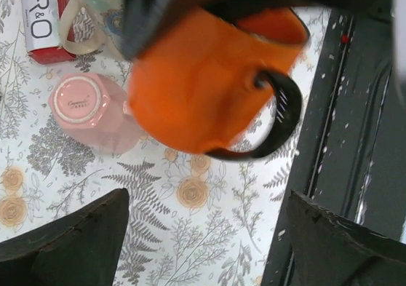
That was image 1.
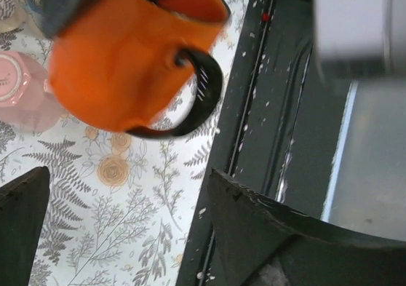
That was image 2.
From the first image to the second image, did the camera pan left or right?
Right
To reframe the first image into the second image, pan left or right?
Right
